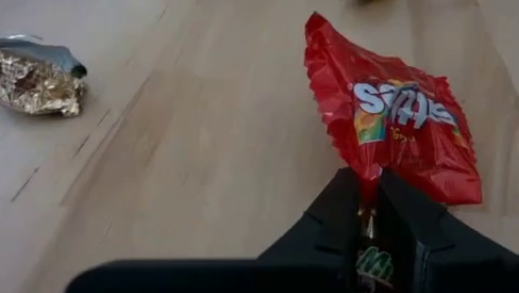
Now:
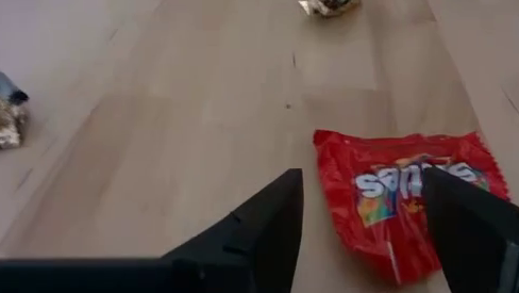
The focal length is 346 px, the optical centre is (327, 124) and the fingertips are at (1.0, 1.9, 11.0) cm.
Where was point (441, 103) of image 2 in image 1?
[483, 86]
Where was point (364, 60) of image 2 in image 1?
[403, 42]
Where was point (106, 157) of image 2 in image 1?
[154, 127]
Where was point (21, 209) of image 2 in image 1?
[78, 173]
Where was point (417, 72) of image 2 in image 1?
[458, 55]
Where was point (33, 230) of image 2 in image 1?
[88, 192]
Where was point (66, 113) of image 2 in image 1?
[119, 87]
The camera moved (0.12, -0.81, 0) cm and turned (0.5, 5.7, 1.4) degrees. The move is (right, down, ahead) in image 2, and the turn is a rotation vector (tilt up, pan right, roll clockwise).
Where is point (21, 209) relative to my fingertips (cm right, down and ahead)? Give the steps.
In image 1: (78, 173)
Lens distortion: small
With the camera's turn undone = (78, 173) rotated by (-0.5, -5.7, -1.4) degrees = (23, 187)
Disparity in y = 187 − 209 = -22 px
Pixels from centre = 187 − 124 = 63 px
Depth = (focal length × move down − pixels from centre × move ahead) / disparity = (346 × (-0.81) − 63 × 0) / (-22) = (-280.26 − 0) / (-22) = -280.26 / (-22) = 12.7 cm
Right of the camera ≈ -11.4 cm
Down from the camera ≈ 3.2 cm
Offset = (right, down, depth) − fingertips = (-11.4, 3.2, 12.7) − (1.0, 1.9, 11.0) = (-12.4, 1.3, 1.7) cm
Between the fingers? no
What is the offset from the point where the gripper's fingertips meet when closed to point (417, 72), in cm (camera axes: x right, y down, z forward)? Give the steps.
In image 1: (458, 55)
Lens distortion: small
With the camera's turn undone = (458, 55) rotated by (-0.5, -5.7, -1.4) degrees = (418, 58)
Disparity in y = 58 − 72 = -14 px
Pixels from centre = 58 − 124 = -66 px
Depth = (focal length × move down − pixels from centre × move ahead) / disparity = (346 × (-0.81) − (-66) × 0) / (-14) = (-280.26 − 0) / (-14) = -280.26 / (-14) = 20.0 cm
Right of the camera = (x − centre x) × depth / focal length = (417 − 327) × 20.0 / 346 = 5.2 cm
Down from the camera = (y − centre y) × depth / focal length = (72 − 124) × 20.0 / 346 = -3.0 cm
Offset = (right, down, depth) − fingertips = (5.2, -3.0, 20.0) − (1.0, 1.9, 11.0) = (4.2, -4.9, 9.0) cm
Between the fingers? no
